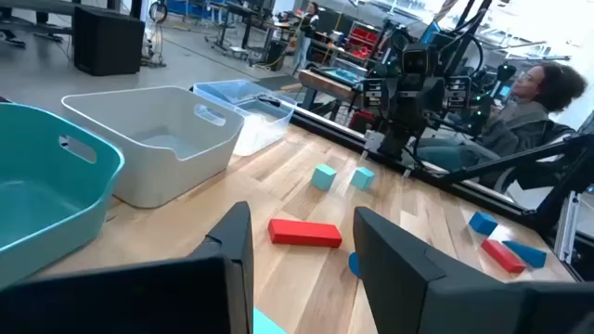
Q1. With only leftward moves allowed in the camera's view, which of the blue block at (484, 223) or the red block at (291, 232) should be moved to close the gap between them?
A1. the blue block

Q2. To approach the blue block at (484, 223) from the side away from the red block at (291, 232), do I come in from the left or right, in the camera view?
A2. right

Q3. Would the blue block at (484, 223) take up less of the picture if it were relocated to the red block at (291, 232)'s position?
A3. no

